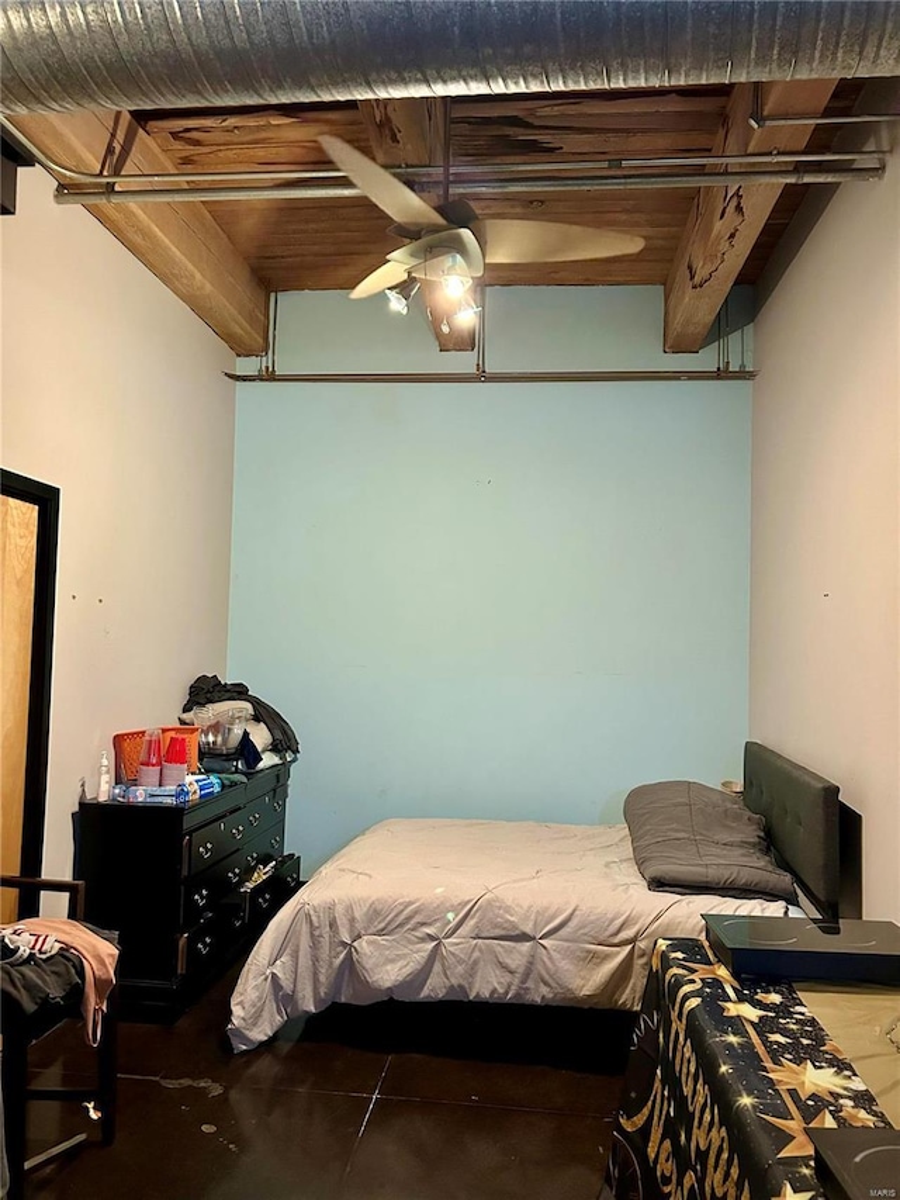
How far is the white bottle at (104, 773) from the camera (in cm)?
341.0
